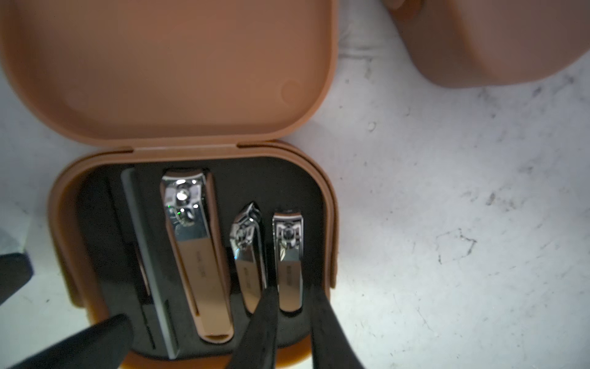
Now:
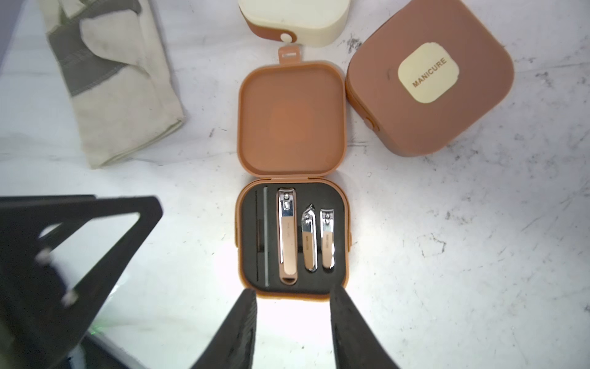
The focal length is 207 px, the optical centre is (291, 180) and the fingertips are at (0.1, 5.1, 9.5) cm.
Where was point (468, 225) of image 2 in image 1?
[515, 212]
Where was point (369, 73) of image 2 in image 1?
out of view
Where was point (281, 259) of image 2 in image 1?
[194, 310]
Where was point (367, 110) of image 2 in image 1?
out of view
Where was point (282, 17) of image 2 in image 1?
out of view
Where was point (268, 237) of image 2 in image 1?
[157, 277]
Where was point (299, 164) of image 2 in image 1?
[214, 109]
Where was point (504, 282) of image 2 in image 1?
[534, 283]
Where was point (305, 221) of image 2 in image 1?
[240, 242]
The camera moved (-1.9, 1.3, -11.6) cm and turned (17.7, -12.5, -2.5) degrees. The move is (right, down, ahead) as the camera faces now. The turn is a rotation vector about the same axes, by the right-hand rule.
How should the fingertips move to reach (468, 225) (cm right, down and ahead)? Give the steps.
Match in image 1: (515, 212)
Lens distortion: small
Without the rotation = (515, 212) rotated by (-17.7, 12.5, 2.5) degrees = (692, 329)
Parallax in x = 692 - 468 = 224 px
Pixels from centre = 692 - 291 = 401 px
Depth = (focal length * move right - pixels from centre * move ahead) / parallax = (207 * (-1.9) - 401 * (-11.6)) / 224 = (-393.3 - (-4651.6)) / 224 = 4258.3 / 224 = 19.0 cm
Right of the camera ≈ 16.3 cm
Down from the camera ≈ 3.8 cm
Offset = (right, down, depth) - fingertips = (16.3, 3.8, 19.0) - (0.1, 5.1, 9.5) = (16.2, -1.3, 9.5) cm
Between the fingers? no
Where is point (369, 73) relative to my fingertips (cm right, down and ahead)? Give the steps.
Match in image 1: out of view, so can't triangulate
Depth by eye ≈ 17.6 cm
Right of the camera ≈ 6.6 cm
Down from the camera ≈ -8.5 cm
Offset = (right, down, depth) - fingertips = (6.6, -8.5, 17.6) - (0.1, 5.1, 9.5) = (6.5, -13.6, 8.1) cm
Between the fingers? no
